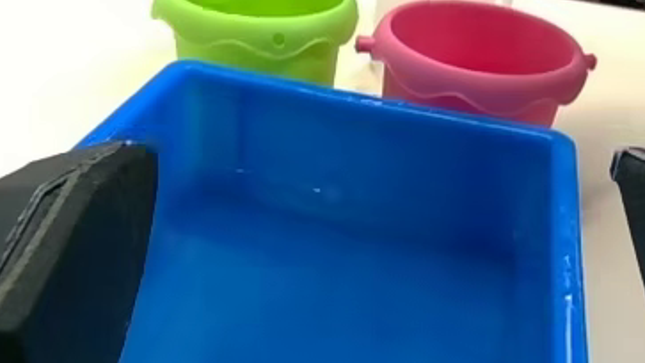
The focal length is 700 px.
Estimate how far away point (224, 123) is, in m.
0.342
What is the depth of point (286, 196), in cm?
34.9
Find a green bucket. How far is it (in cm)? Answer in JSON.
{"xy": [285, 25], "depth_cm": 36.3}
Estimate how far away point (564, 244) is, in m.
0.247
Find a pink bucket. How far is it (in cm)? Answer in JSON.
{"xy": [430, 36], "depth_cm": 41.9}
